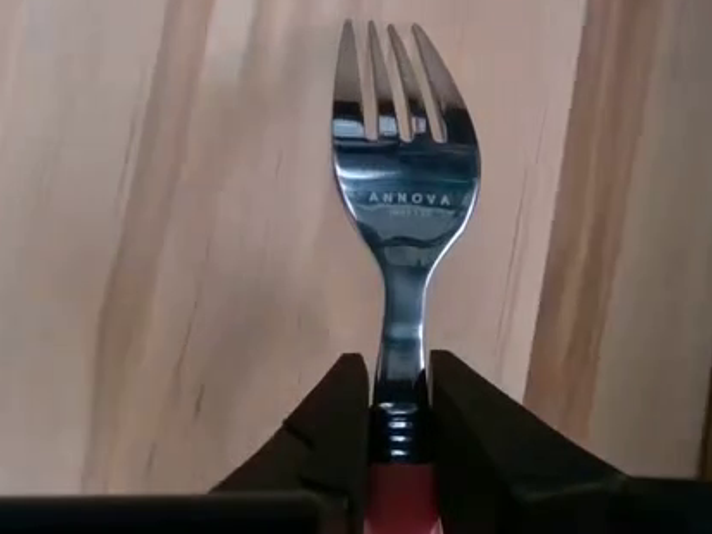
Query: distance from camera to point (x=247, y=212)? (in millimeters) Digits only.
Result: 126
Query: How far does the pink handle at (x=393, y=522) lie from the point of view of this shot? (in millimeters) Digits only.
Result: 88
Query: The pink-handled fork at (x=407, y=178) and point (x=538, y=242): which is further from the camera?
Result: point (x=538, y=242)
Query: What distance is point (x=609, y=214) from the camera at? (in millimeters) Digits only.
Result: 132
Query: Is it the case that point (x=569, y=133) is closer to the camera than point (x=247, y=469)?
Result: no
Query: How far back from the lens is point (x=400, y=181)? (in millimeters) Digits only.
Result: 101
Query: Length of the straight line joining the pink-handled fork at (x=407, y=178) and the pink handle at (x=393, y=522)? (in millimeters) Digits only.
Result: 58
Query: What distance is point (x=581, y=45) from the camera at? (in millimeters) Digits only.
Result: 135
